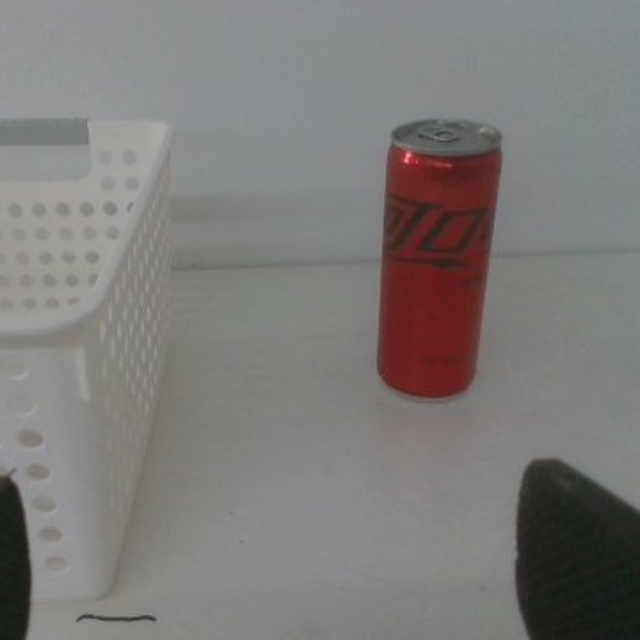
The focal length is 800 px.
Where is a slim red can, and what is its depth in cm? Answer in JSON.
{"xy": [440, 258], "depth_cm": 40.8}
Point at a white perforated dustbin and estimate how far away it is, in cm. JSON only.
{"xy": [105, 356], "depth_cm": 30.8}
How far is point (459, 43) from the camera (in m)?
0.570
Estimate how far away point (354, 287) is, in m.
0.610
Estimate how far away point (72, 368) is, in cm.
27.4
